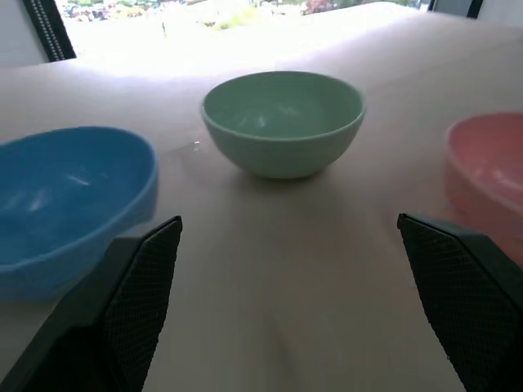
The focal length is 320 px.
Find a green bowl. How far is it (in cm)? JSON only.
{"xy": [280, 124], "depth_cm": 29.5}
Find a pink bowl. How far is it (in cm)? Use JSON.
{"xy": [484, 175], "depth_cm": 22.6}
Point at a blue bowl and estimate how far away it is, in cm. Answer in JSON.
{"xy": [78, 185], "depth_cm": 23.3}
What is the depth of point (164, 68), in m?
0.503
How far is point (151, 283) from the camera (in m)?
0.076
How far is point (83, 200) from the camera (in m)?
0.230
